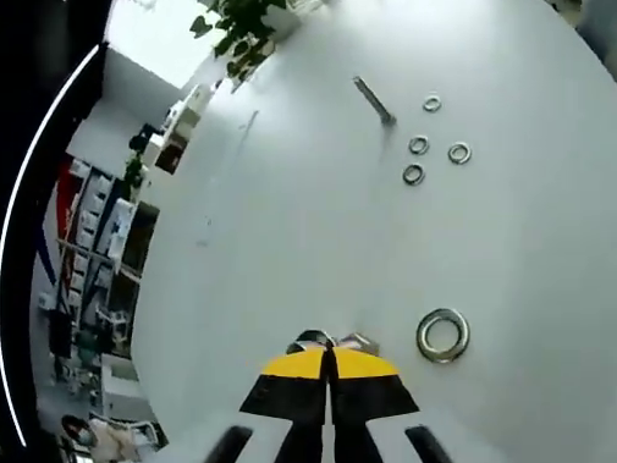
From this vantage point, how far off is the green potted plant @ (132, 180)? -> In camera coordinates, the green potted plant @ (132, 180) has a depth of 99.4 inches.
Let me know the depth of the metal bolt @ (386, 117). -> Looking through the camera, the metal bolt @ (386, 117) is about 9.1 inches away.
